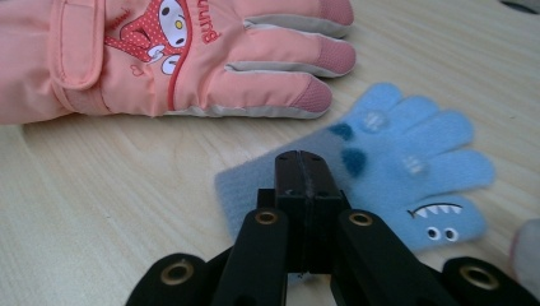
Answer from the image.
1. what is distance of the small blue glove at (409, 172) to the camera
Give it in mm. Format: JSON
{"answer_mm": 133}
2. what is distance of pixel (326, 241) to the camera
Give it in mm. Format: JSON
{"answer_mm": 75}
3. what is distance of pixel (260, 168) to the camera
Give it in mm. Format: JSON
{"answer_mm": 123}
4. what is distance of pixel (162, 94) to the camera
Give it in mm. Format: JSON
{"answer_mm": 138}
5. what is distance of pixel (363, 236) to the camera
Give it in mm. Format: JSON
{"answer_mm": 63}
